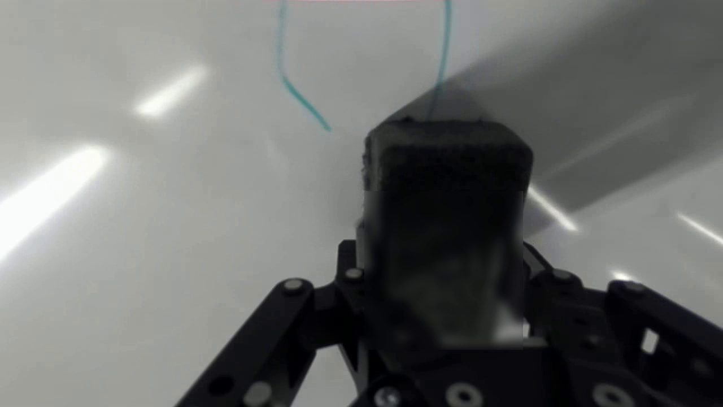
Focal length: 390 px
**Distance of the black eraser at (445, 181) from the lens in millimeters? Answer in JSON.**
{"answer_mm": 122}

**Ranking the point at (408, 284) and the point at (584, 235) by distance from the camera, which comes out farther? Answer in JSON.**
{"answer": "point at (584, 235)"}

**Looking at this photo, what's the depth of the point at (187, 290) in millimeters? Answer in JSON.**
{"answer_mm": 172}

